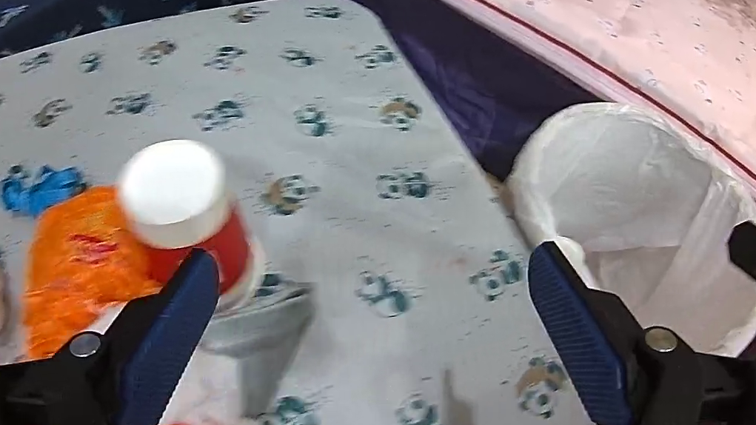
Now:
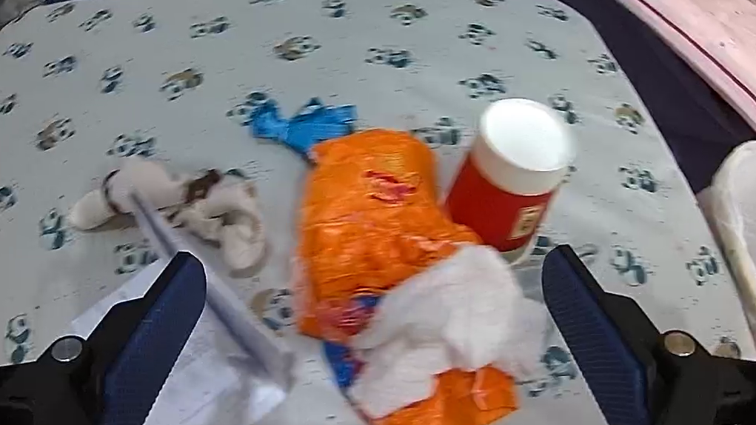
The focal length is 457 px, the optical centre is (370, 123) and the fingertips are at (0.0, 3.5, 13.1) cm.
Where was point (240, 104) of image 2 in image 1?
[3, 179]
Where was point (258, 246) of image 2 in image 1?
out of view
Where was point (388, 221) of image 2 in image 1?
[85, 284]
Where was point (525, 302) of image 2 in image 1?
[208, 359]
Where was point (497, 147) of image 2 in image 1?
[132, 205]
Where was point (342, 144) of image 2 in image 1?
[56, 210]
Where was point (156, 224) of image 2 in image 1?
out of view
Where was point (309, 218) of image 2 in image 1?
[28, 287]
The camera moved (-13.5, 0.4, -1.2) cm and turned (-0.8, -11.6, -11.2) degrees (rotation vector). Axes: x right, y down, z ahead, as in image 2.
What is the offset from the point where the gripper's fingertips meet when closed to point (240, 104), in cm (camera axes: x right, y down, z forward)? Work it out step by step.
In image 1: (3, 179)
Lens distortion: too large to triangulate
Estimated depth ≈ 33.6 cm
Right of the camera ≈ -9.9 cm
Down from the camera ≈ -1.5 cm
From the fingertips = (right, down, depth) - fingertips = (-9.9, -1.5, 33.6) - (0.0, 3.5, 13.1) = (-9.9, -5.0, 20.5) cm
Between the fingers? no
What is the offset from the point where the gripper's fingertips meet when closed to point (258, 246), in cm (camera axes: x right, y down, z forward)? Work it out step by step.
In image 1: out of view, so can't triangulate
Estimated depth ≈ 23.6 cm
Right of the camera ≈ -6.1 cm
Down from the camera ≈ 6.7 cm
From the fingertips = (right, down, depth) - fingertips = (-6.1, 6.7, 23.6) - (0.0, 3.5, 13.1) = (-6.1, 3.2, 10.5) cm
Between the fingers? no
